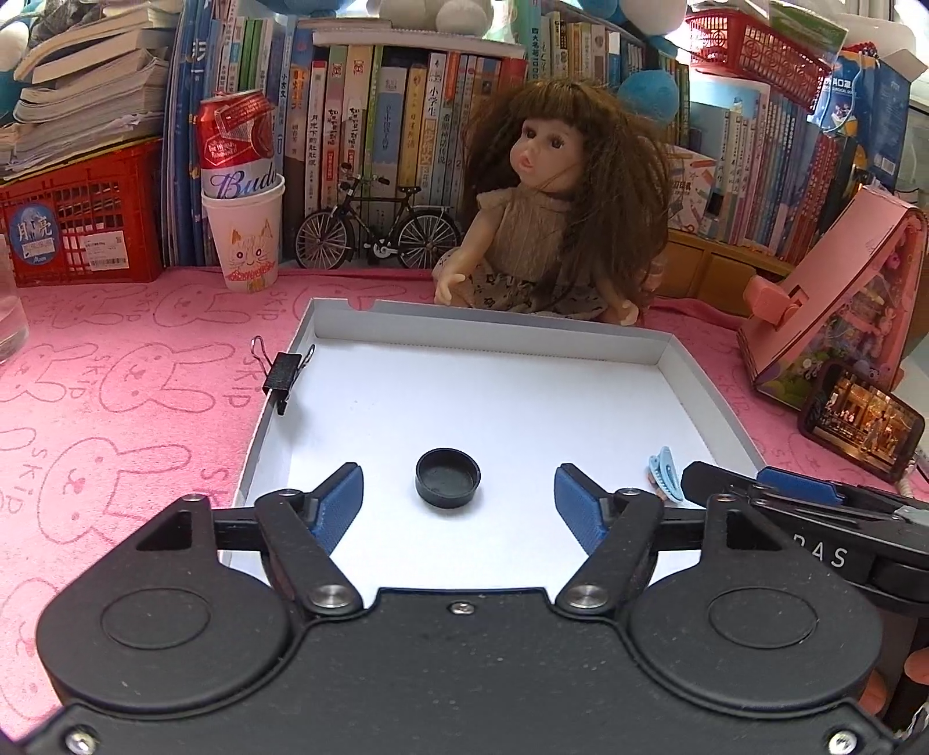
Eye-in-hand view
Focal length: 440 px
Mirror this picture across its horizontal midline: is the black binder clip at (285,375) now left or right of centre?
left
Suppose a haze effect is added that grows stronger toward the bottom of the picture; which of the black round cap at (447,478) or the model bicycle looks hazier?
the black round cap
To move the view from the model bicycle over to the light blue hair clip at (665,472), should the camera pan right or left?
right
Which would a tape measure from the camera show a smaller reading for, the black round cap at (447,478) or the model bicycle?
the black round cap
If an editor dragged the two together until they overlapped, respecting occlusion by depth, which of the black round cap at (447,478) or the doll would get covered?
the doll
